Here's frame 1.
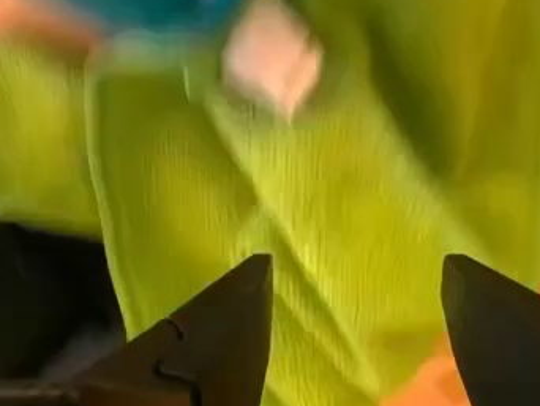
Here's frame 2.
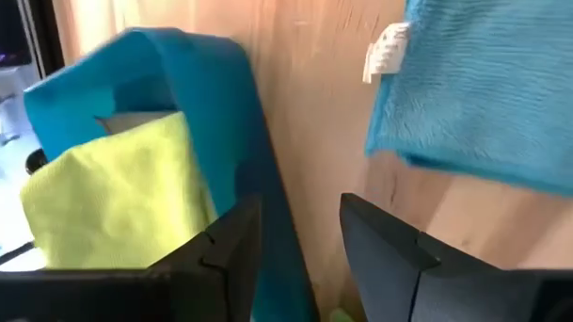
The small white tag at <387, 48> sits 14 centimeters from the camera.
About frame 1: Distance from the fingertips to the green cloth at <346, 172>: 5 centimeters.
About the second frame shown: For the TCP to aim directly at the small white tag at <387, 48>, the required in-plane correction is 4 centimeters right and 5 centimeters up.
